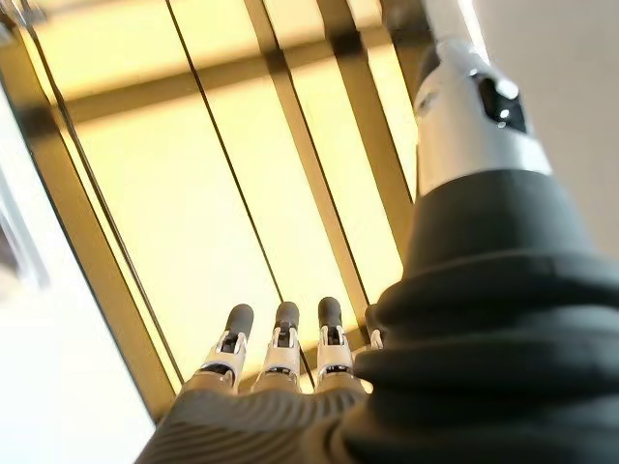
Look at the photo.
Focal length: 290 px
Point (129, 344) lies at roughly 21 in from the camera.
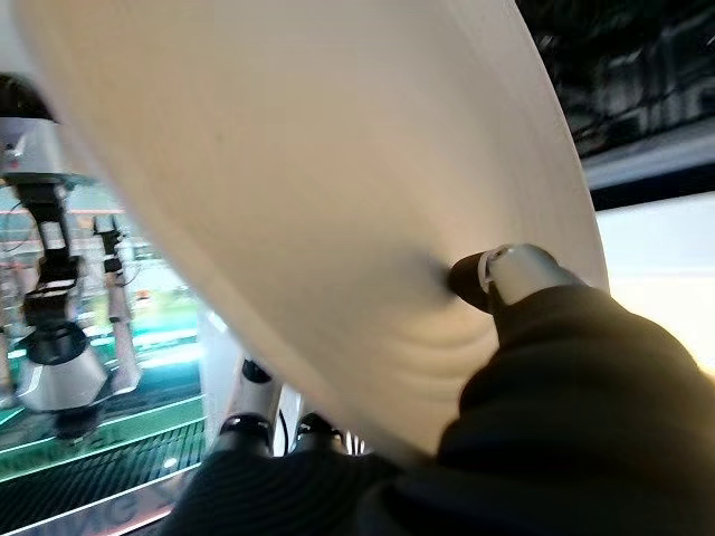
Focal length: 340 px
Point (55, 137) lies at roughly 50 in from the camera.
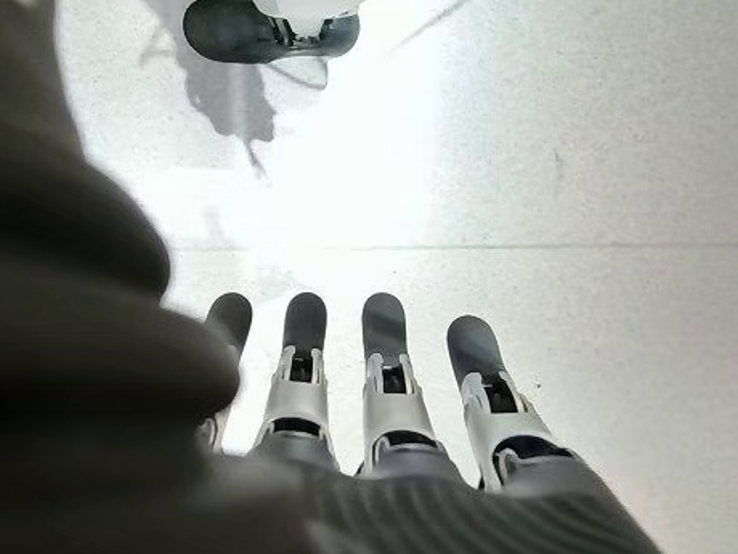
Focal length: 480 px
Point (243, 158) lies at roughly 22 in from the camera.
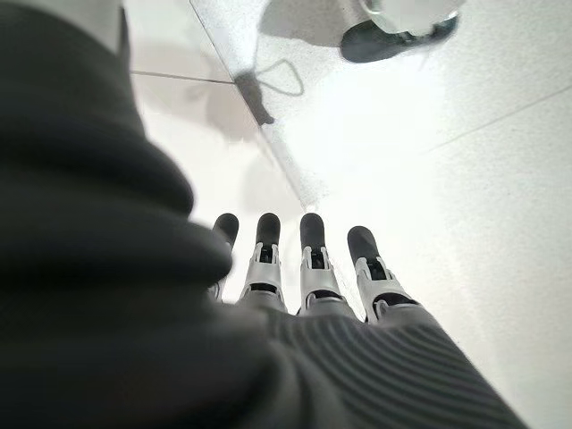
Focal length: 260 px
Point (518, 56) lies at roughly 18 in from the camera.
